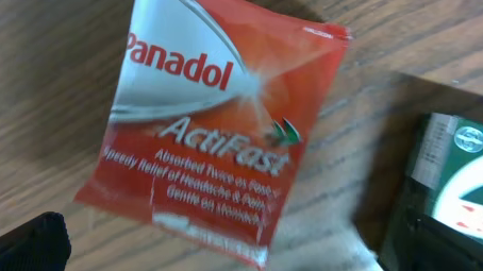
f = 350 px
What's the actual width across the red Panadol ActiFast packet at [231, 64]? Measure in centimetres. Roughly 6cm.
